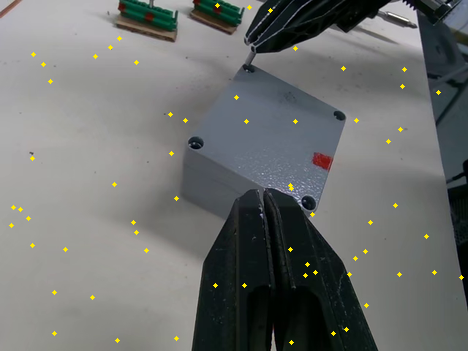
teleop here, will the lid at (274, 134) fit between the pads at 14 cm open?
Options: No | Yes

Yes

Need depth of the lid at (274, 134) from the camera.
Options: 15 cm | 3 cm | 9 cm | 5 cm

15 cm

